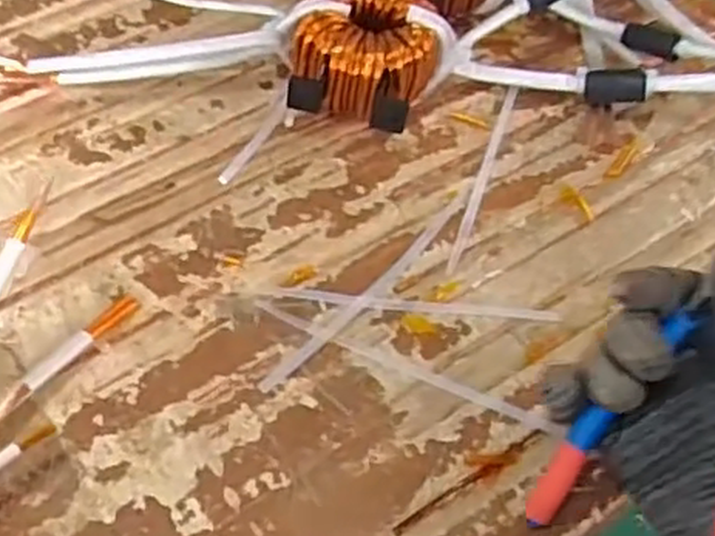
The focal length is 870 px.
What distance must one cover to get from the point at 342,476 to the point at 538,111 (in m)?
0.244

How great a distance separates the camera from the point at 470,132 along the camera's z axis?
48.4 cm

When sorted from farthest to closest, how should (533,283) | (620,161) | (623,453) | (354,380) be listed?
(620,161), (533,283), (354,380), (623,453)

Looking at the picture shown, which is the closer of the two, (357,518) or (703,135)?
(357,518)

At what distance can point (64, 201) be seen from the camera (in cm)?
44.2

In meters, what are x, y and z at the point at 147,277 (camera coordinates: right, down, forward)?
(-0.102, 0.004, 0.415)

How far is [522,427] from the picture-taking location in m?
0.379

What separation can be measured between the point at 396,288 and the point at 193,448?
0.406ft

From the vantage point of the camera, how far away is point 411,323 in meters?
0.408

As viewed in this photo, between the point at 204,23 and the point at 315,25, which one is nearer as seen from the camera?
the point at 315,25

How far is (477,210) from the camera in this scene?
1.471ft

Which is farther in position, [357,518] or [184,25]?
[184,25]

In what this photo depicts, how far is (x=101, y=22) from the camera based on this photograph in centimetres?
52.1

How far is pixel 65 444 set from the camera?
1.188ft

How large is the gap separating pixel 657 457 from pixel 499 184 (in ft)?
0.575

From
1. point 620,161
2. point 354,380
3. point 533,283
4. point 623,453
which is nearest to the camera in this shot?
point 623,453

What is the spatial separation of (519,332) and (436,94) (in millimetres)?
156

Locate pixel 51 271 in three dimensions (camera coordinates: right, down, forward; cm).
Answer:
(-14.9, 0.2, 41.5)

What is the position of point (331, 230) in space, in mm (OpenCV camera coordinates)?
(-13, -19, 439)

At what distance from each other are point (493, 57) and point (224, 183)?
18.3cm

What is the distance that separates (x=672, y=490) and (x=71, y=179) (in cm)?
32.0

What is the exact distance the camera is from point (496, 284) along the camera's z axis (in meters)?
0.426

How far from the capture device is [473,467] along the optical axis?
1.212 ft
